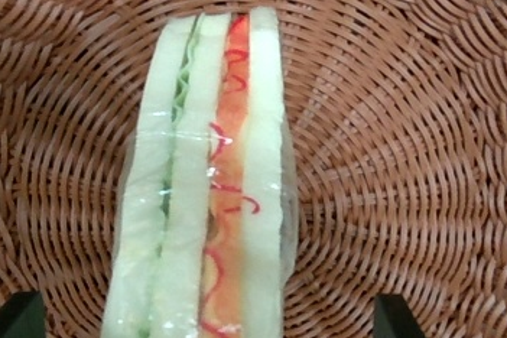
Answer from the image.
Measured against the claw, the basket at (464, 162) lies right.
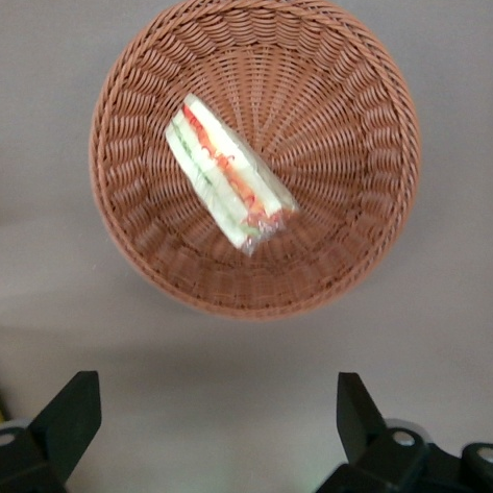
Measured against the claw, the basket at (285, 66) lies right.
